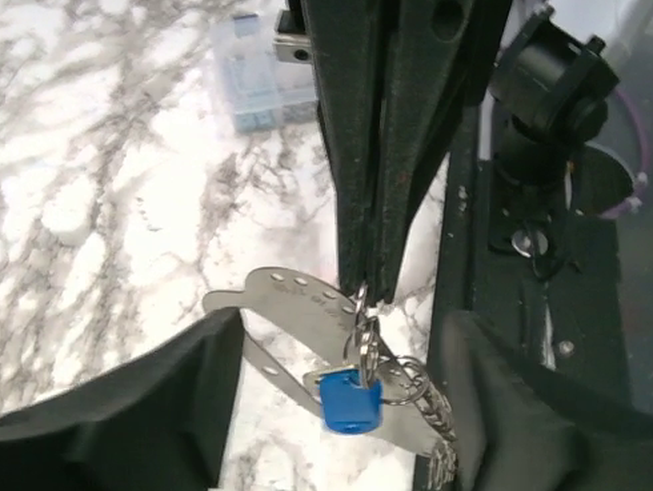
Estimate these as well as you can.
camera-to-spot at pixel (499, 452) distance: 10.7 cm
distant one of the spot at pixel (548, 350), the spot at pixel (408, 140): The spot at pixel (548, 350)
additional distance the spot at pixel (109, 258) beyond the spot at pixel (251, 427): 8.6 cm
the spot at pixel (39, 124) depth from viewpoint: 55.1 cm
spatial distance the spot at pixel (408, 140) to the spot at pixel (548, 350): 31.3 cm
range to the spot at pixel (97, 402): 8.6 cm
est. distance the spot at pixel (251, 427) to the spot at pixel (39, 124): 39.0 cm
